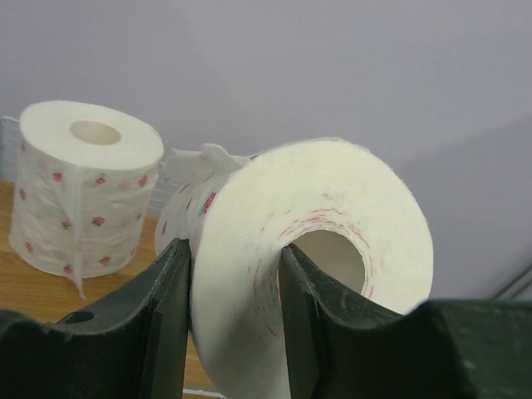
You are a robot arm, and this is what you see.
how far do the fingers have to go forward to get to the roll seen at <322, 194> Roughly 0.6 centimeters
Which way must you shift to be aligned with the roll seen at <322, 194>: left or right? Right
